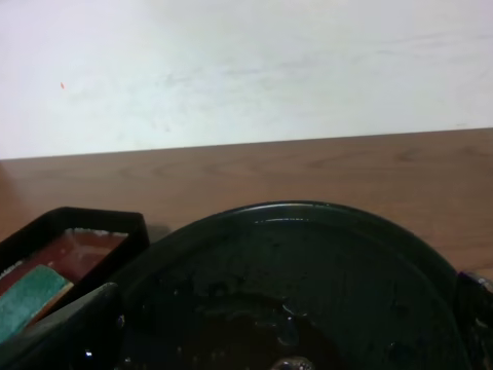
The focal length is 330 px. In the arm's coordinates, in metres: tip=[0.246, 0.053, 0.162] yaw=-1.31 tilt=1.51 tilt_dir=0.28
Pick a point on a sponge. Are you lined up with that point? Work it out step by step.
Sponge: pixel (37, 291)
Spot straight below the gripper: below the picture
Error right in the picture ≈ -0.286 m
Error up in the picture ≈ 0.182 m
Picture right, in the arm's axes = (cos(yaw), sin(yaw)) = (cos(-1.31), sin(-1.31)) = (0.258, -0.966)
Picture up, in the arm's axes = (-sin(yaw), cos(yaw)) = (0.966, 0.258)
Move = error right × picture right + error up × picture up = -0.286 × (0.258, -0.966) + 0.182 × (0.966, 0.258) = (0.102, 0.323) m
New position = tip + move = (0.246, 0.053) + (0.102, 0.323) = (0.348, 0.376) m
Length of the move = √(0.102² + 0.323²) = 0.339 m
Lined up (within 0.02 m)? 0.339 ≥ 0.02, so no
